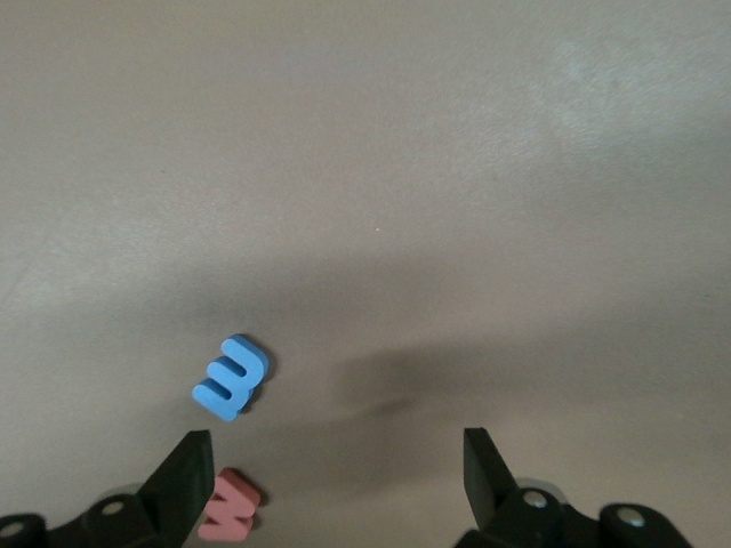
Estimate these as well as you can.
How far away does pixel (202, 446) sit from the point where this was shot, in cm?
14.0 centimeters
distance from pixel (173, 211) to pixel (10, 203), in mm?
84 millimeters
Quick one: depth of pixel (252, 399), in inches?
8.4 inches
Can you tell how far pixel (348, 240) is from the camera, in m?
0.197 meters
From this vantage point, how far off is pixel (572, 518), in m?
0.104 meters
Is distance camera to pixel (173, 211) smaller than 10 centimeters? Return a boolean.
false
